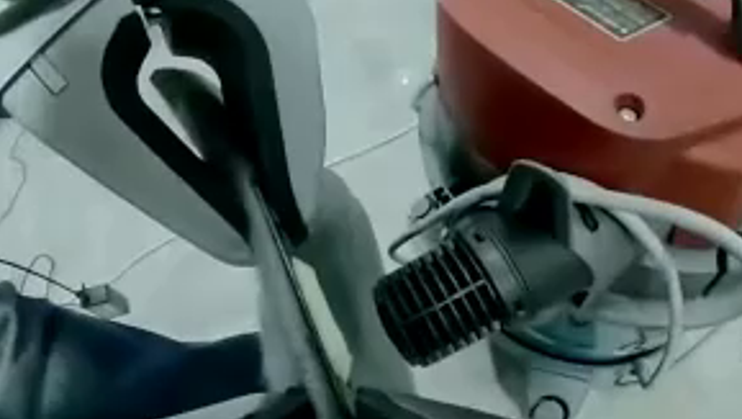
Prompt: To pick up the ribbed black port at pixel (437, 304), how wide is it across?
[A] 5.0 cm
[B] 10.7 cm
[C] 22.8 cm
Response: A

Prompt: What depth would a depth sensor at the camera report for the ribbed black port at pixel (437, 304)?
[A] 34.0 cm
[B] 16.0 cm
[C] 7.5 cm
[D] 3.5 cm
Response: B

